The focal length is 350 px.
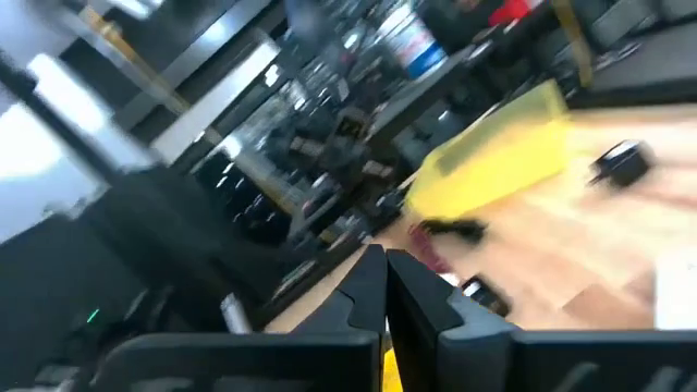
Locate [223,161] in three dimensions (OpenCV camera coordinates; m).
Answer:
(-1.283, -0.364, 3.479)

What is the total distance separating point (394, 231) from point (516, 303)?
15.34 inches

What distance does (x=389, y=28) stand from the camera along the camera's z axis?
1.145 metres

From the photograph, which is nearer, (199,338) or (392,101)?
(199,338)

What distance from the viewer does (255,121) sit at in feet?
11.234

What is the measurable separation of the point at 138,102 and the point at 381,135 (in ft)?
10.132

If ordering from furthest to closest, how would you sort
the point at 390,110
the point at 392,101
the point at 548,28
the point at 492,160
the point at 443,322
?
the point at 548,28
the point at 392,101
the point at 390,110
the point at 492,160
the point at 443,322

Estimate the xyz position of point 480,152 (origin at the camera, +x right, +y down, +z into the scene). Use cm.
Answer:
(25.4, -9.1, 70.6)

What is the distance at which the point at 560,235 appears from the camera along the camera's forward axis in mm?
385

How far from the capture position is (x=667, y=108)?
0.431 m

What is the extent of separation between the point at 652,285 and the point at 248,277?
0.757 metres

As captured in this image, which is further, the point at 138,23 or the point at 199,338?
the point at 138,23

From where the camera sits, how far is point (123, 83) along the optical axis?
318.6 cm

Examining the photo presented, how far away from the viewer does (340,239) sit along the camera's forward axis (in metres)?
0.853

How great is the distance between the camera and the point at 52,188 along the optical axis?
7.980ft

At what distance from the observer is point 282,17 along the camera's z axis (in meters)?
3.211

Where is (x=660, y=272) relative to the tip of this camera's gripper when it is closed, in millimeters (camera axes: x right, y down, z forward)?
(230, 40, 166)

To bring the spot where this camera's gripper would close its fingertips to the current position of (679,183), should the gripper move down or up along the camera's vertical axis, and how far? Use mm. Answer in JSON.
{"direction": "up", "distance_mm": 33}

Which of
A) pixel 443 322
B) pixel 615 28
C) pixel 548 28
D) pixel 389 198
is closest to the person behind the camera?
pixel 443 322

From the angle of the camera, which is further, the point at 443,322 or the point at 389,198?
the point at 389,198

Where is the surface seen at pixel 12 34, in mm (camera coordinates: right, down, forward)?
(-2694, -1296, 2771)

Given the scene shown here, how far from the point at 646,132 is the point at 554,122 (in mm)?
99

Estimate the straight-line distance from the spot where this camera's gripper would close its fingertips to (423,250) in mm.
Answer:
471

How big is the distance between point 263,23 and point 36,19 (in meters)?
1.758

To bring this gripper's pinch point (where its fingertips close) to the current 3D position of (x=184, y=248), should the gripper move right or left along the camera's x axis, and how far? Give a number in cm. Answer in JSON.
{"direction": "left", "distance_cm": 38.1}

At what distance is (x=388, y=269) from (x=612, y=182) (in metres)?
0.400

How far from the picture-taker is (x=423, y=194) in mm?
588
